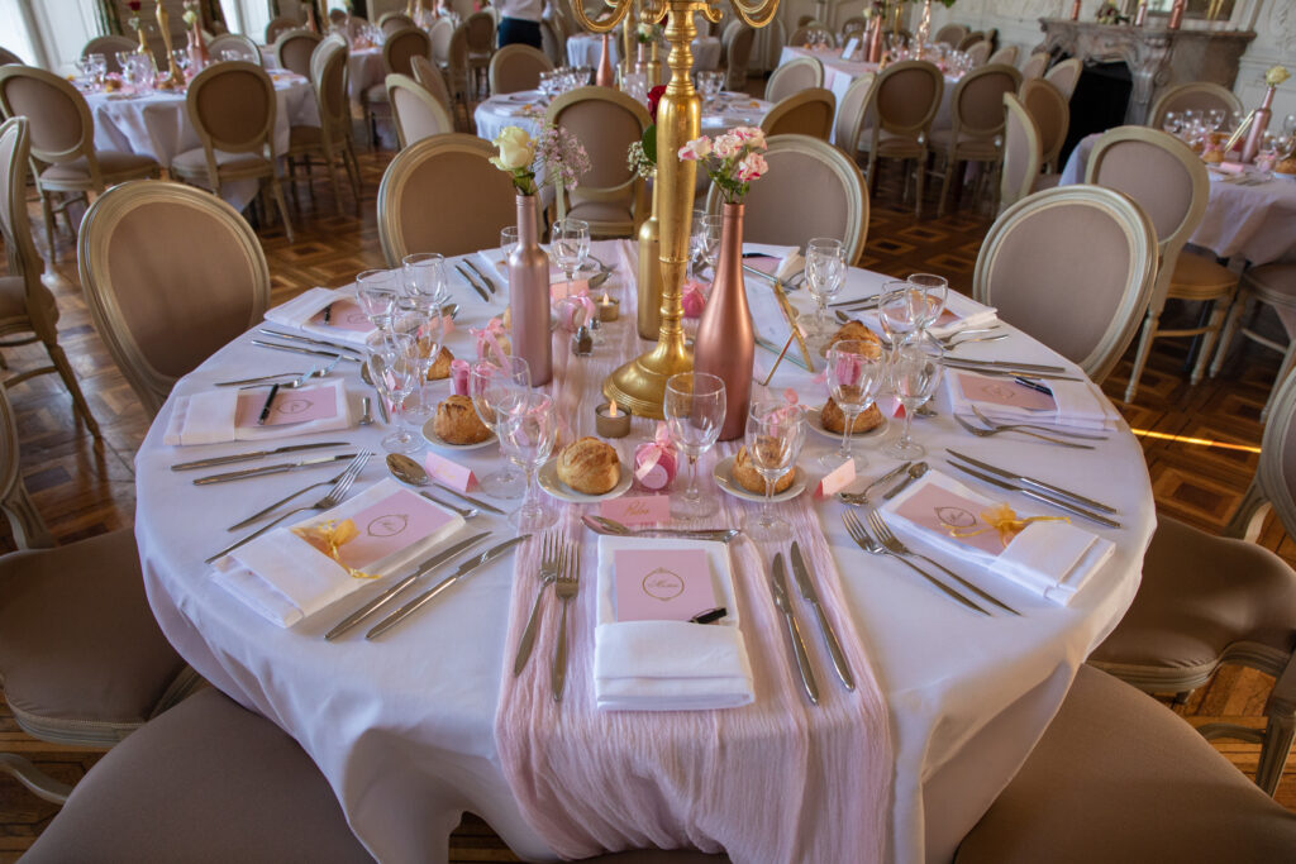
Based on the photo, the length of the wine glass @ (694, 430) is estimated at 14.2 centimetres.
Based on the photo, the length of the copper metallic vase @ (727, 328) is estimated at 24.7 centimetres.
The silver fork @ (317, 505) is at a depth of 95.3 centimetres.
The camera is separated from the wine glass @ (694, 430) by 93.9 centimetres.
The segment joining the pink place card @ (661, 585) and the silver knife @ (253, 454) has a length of 48.0 centimetres.
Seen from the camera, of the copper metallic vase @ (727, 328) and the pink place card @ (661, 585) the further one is the copper metallic vase.
